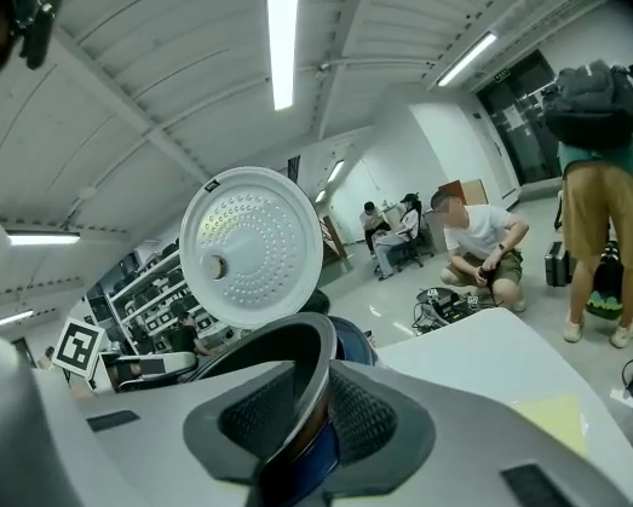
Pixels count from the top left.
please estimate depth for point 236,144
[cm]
244 cm.

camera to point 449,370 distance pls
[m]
0.25 m.

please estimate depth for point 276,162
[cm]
300 cm.

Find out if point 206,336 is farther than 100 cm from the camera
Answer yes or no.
Yes.

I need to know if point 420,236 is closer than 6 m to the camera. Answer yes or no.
Yes.

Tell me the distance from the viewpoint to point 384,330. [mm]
1674 mm.

